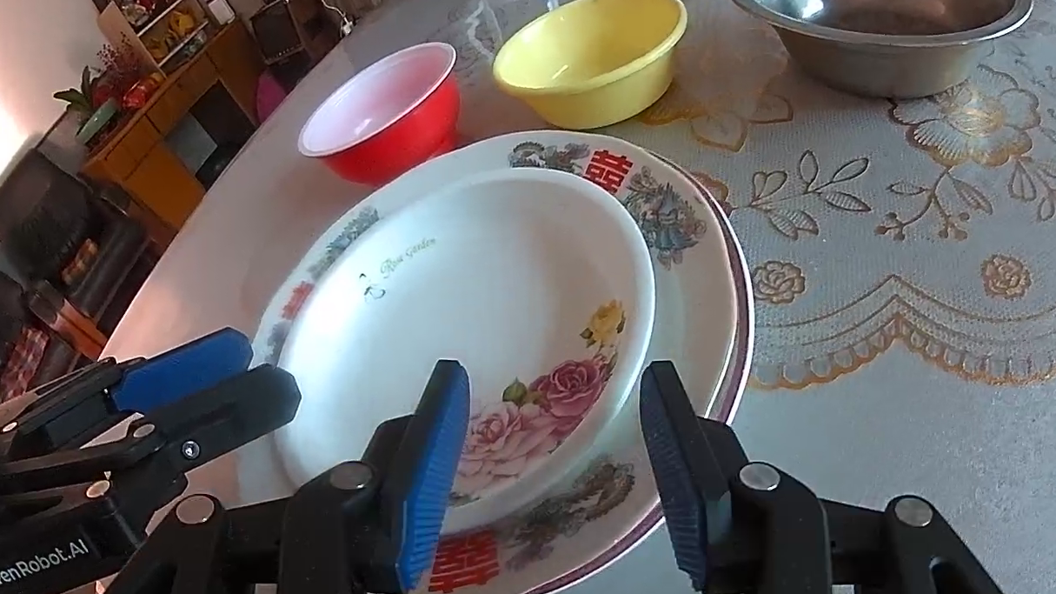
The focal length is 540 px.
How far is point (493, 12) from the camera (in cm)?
49.9
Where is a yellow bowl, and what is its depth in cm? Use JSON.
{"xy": [592, 60], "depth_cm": 33.6}
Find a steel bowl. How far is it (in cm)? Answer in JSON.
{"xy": [879, 16], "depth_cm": 26.2}
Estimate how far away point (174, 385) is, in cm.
15.4
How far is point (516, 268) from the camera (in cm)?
21.7
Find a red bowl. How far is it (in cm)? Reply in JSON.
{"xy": [392, 130], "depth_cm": 27.9}
